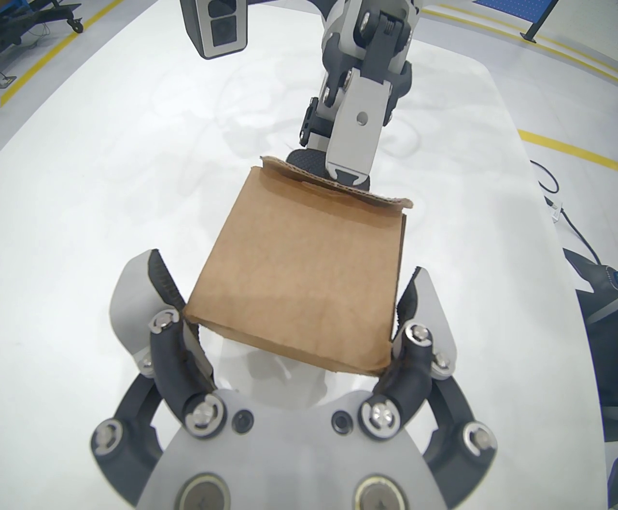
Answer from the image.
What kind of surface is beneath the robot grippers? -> A smooth white tabletop
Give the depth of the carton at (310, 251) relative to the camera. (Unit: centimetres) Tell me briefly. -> From the viewpoint of this photo, the carton at (310, 251) is 10.2 cm away.
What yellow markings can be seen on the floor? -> Straight stripes
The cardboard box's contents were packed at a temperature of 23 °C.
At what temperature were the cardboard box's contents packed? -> 23 °C
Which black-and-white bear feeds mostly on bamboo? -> The giant panda
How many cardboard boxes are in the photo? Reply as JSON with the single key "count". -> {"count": 1}
